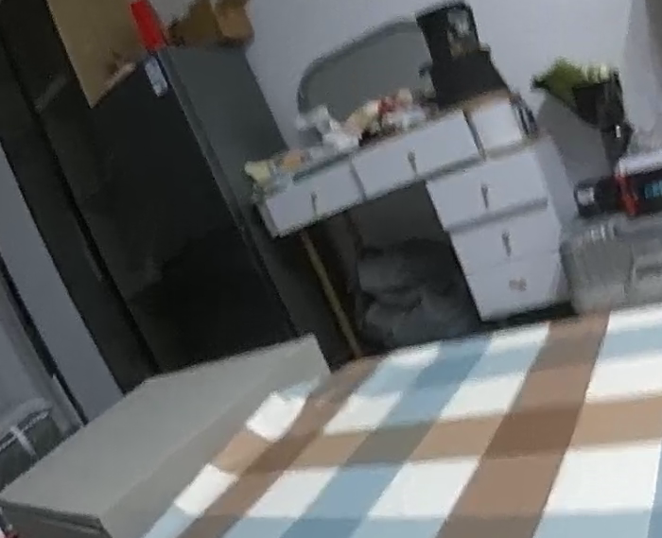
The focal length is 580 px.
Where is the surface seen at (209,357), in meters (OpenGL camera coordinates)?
(-0.519, -0.366, -2.435)

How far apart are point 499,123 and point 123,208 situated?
5.129 ft

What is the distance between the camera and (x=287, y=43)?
2301mm

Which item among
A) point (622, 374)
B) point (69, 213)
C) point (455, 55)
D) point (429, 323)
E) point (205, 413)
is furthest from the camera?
point (69, 213)

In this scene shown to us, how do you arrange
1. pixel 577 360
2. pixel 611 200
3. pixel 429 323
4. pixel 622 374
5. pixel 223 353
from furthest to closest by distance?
pixel 223 353 > pixel 429 323 > pixel 611 200 > pixel 577 360 > pixel 622 374

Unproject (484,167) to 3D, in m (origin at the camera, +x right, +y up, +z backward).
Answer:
(0.430, 0.304, -1.628)

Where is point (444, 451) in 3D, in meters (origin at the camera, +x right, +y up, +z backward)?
(0.083, -0.133, -0.407)

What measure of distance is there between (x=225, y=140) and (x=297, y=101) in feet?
1.302

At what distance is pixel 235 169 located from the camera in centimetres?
213.6

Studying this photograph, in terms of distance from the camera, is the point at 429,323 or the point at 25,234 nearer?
the point at 429,323

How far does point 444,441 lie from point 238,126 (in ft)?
6.519

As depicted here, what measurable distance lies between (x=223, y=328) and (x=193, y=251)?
339 mm

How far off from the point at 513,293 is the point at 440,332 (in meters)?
0.318

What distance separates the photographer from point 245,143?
7.325 ft

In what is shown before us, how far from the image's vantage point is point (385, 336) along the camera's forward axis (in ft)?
6.636

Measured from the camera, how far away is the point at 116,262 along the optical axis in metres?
2.576

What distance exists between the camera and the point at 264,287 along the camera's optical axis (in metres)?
2.121

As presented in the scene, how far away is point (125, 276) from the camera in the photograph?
8.414 ft

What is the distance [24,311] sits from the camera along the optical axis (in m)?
3.027

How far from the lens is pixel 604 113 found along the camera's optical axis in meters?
1.640

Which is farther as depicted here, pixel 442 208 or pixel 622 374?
pixel 442 208

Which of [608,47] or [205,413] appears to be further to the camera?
[608,47]

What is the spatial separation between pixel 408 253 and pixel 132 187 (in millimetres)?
1143
